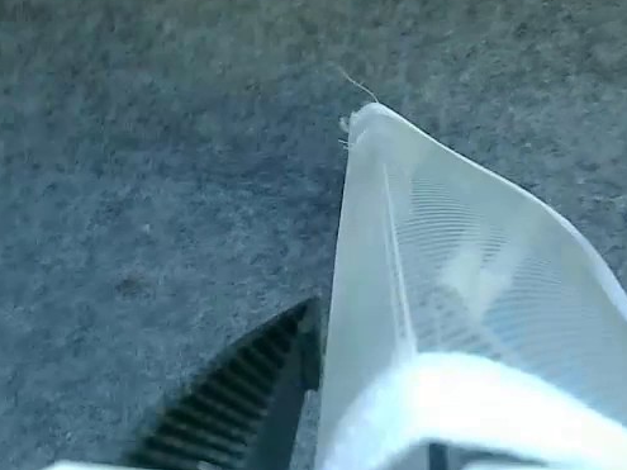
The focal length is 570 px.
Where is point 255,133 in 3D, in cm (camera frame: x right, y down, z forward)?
(-2.8, -4.9, 27.8)

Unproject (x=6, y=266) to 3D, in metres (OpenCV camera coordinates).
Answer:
(-0.153, 0.016, 0.292)

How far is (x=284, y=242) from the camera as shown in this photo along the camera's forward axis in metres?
0.273

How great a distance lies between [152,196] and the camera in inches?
11.17

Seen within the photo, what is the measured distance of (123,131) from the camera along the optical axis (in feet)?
0.944

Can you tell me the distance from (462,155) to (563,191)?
4.8cm

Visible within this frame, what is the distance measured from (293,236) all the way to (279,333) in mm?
158

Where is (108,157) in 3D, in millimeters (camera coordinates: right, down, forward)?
(-102, -38, 288)

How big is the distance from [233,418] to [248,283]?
18.4cm

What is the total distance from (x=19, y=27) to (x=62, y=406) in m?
0.192

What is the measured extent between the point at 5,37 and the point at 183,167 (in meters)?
0.117

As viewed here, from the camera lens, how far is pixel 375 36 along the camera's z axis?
27.2 cm

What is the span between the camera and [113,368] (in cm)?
28.2

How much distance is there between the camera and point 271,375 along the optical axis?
103 millimetres

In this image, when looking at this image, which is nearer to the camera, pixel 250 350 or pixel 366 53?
pixel 250 350

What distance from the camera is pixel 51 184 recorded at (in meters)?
0.291

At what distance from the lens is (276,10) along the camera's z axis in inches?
11.02

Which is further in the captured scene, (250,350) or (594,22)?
(594,22)

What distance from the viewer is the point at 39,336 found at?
0.944 ft

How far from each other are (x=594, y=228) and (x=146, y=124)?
8.60 inches

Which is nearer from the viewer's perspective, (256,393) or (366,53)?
(256,393)
